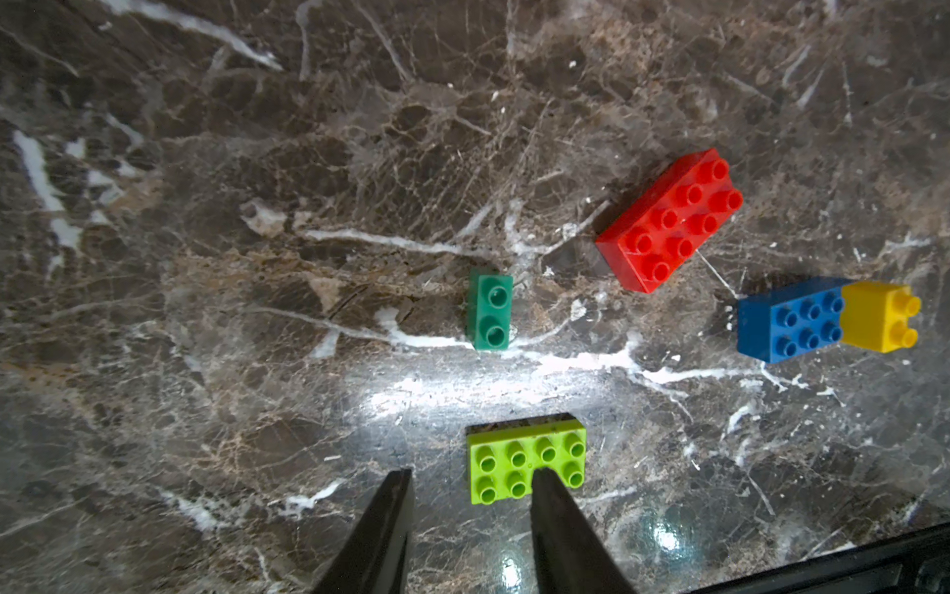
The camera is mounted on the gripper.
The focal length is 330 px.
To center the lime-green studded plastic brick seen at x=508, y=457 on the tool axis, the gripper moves 19 mm to the right and 57 mm down.
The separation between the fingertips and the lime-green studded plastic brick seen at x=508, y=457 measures 82 mm.
